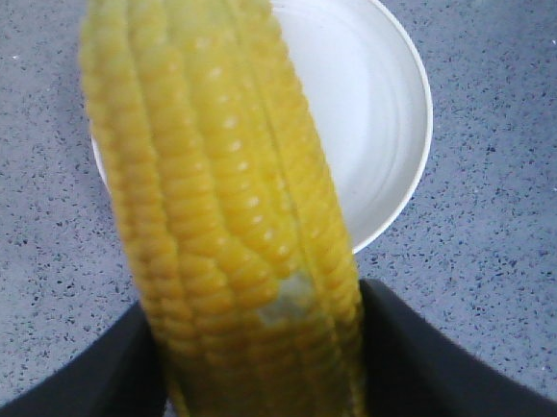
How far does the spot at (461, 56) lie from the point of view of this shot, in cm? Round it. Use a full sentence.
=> The spot at (461, 56) appears at a camera distance of 31 centimeters.
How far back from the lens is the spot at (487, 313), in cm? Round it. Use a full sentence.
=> The camera is separated from the spot at (487, 313) by 28 centimeters.
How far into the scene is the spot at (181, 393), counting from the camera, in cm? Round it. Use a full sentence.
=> Along the camera's viewing axis, the spot at (181, 393) is 8 centimeters out.
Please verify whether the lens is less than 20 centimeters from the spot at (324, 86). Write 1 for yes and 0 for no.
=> 0
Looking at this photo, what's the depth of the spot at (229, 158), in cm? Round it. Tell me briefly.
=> The depth of the spot at (229, 158) is 8 centimeters.
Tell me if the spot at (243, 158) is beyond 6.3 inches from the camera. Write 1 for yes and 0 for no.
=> 0
